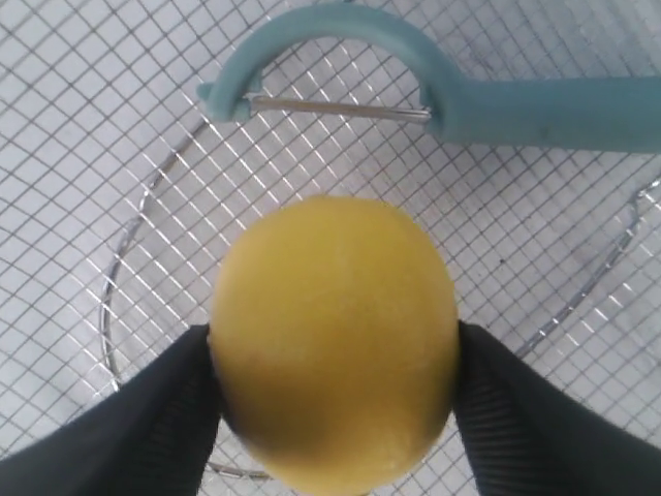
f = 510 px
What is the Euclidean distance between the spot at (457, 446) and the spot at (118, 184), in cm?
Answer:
14.2 cm
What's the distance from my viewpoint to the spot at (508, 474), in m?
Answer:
0.087 m
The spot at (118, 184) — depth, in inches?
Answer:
6.0 in
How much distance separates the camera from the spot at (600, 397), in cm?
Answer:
18.3 cm
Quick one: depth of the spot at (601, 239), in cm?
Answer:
17.6 cm
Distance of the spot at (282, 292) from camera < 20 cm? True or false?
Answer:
true
